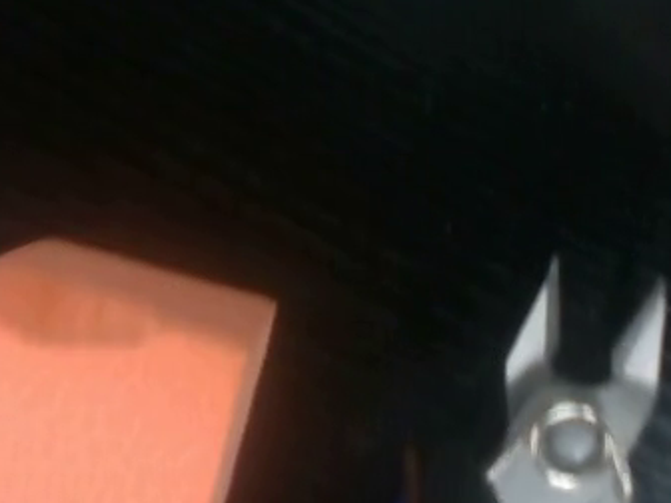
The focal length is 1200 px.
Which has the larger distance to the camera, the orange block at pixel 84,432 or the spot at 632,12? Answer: The spot at 632,12
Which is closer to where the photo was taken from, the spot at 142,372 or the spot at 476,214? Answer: The spot at 142,372
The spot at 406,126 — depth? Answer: 16.5cm
